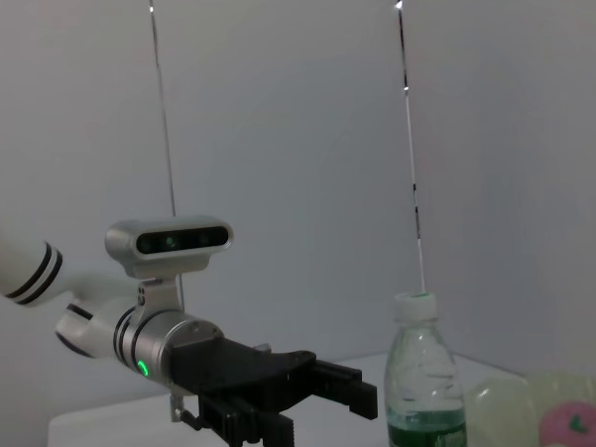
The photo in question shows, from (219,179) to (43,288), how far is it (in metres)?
0.42

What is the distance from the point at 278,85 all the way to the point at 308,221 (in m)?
0.22

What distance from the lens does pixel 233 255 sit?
911 millimetres

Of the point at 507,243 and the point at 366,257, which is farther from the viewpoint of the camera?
the point at 366,257

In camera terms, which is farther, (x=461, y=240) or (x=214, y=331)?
(x=461, y=240)

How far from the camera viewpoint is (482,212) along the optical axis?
2.809ft

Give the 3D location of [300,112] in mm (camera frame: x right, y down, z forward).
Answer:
(5, -174, 939)

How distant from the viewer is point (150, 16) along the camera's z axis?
2.832 ft

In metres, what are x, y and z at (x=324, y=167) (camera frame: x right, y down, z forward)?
(0.043, -0.088, 0.953)

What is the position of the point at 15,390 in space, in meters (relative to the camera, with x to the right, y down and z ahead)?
(-0.377, 0.222, 0.809)

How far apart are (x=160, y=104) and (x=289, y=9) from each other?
25.0 cm

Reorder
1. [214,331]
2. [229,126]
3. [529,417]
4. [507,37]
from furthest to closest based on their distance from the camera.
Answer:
[229,126] → [507,37] → [529,417] → [214,331]

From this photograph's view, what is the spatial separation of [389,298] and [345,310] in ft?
0.26

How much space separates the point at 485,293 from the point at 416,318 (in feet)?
1.48

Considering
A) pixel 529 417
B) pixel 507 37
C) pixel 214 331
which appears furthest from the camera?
pixel 507 37

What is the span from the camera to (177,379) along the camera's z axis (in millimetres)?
396

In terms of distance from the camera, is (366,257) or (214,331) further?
(366,257)

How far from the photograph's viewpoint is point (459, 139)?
887 millimetres

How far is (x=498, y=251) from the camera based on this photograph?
2.742 ft

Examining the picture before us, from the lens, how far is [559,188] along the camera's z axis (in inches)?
28.53

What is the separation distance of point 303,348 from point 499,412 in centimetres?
40.9

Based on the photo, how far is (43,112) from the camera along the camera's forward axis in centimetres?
81.8

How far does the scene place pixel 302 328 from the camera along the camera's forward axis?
95.0 centimetres
